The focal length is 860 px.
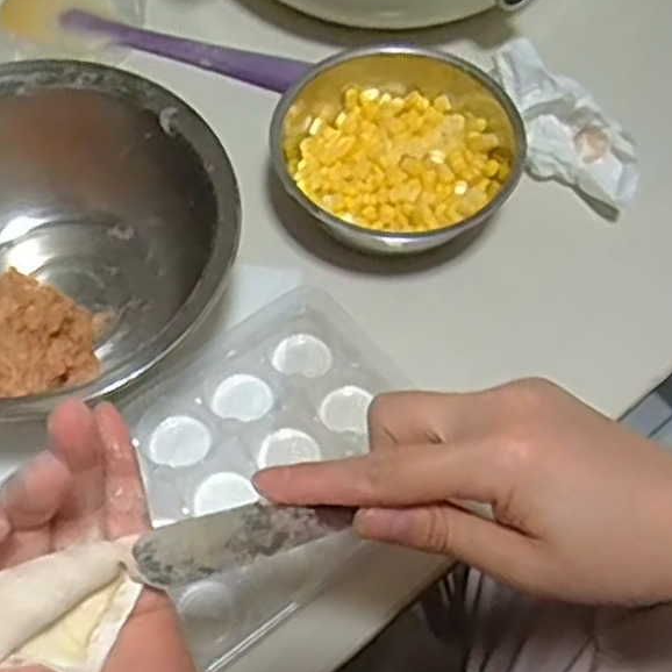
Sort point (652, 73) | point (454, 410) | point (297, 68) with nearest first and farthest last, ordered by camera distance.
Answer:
point (454, 410)
point (297, 68)
point (652, 73)

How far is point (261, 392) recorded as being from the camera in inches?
18.78

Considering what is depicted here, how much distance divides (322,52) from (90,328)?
0.834 ft

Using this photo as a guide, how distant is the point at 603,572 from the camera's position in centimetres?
26.9

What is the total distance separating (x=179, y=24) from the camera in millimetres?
621

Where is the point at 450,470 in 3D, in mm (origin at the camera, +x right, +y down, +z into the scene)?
(36, 42, 271)

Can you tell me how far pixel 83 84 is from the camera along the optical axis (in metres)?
0.48

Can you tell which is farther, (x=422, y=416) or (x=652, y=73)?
(x=652, y=73)

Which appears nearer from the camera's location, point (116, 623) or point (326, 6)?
point (116, 623)

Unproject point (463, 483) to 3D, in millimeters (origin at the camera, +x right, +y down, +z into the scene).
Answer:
(40, 46, 270)

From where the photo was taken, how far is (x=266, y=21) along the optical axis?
2.027 feet

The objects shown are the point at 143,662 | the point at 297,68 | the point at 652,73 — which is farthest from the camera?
the point at 652,73

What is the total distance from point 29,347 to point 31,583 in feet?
0.79

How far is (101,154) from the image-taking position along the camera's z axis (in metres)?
0.50

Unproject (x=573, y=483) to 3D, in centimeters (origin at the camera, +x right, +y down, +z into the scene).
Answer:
(7.3, 4.6, 26.8)

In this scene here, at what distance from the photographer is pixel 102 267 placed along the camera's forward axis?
517mm

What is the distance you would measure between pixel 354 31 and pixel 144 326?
254mm

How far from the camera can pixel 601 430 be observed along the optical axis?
0.960 ft

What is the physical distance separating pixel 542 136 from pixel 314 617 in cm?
32.2

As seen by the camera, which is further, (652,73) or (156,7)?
(652,73)

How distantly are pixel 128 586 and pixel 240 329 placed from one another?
0.24 m

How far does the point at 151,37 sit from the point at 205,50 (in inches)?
1.56

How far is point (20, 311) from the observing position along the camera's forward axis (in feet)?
1.53
